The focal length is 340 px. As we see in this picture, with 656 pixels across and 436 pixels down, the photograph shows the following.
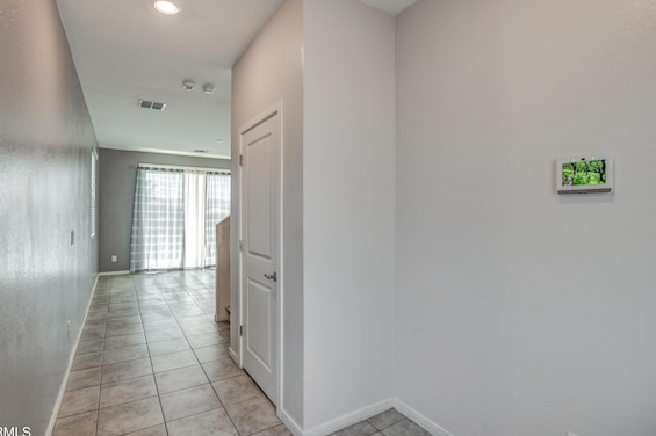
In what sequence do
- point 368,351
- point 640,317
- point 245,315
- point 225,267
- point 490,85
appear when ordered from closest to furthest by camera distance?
1. point 640,317
2. point 490,85
3. point 368,351
4. point 245,315
5. point 225,267

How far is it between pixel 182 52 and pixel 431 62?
2.09 metres

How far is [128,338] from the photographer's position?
3.63 m

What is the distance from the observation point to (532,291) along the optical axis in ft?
5.43

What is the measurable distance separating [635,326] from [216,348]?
320cm

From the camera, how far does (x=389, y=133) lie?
2.34 meters

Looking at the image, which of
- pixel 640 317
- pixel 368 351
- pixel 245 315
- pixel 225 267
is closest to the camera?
pixel 640 317

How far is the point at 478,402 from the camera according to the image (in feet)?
6.15

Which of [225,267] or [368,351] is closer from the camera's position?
[368,351]

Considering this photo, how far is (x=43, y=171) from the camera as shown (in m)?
1.89

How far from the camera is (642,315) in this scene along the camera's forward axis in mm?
1322

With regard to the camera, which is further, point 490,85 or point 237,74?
point 237,74

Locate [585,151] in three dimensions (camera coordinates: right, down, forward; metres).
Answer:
(1.10, -0.29, 1.46)

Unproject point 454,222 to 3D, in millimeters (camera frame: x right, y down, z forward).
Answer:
(738, 21, 1996)

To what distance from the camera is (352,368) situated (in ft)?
7.22

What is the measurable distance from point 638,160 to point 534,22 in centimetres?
80

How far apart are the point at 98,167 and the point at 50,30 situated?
543 centimetres

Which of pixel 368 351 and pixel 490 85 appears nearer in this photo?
pixel 490 85

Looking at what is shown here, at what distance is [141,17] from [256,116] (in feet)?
3.41

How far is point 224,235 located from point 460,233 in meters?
2.99

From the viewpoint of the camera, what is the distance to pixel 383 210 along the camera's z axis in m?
2.32

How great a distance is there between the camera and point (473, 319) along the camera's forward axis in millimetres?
1906

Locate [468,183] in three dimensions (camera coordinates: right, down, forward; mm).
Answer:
(789, -196, 1916)
